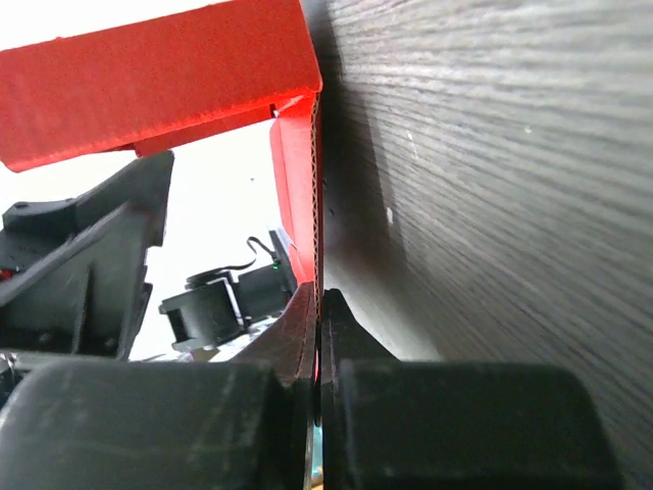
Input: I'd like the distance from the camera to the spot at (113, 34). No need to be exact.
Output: ~10cm
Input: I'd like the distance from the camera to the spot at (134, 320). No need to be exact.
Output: ~21cm
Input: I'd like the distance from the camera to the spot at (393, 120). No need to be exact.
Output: ~9cm
